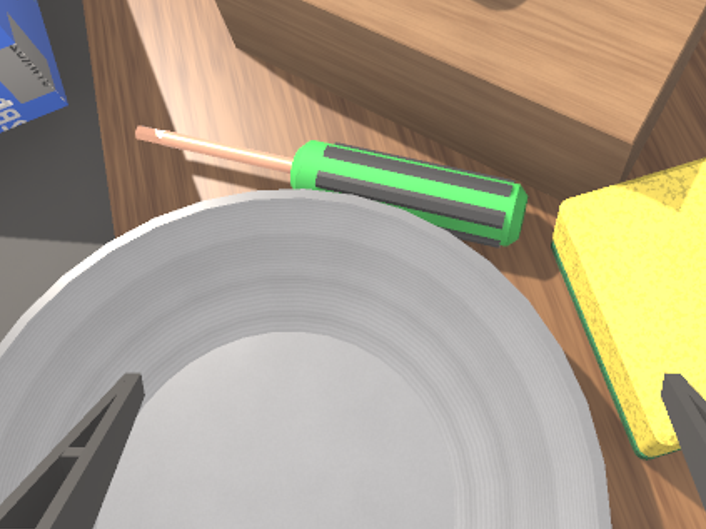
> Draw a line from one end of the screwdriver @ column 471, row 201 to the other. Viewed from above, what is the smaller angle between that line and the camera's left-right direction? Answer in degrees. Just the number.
18
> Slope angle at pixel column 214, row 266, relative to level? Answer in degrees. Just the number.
34
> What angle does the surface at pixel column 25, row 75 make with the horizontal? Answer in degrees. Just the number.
90
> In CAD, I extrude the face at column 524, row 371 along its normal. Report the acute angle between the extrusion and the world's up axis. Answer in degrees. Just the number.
34
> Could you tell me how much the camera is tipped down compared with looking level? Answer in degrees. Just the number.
67
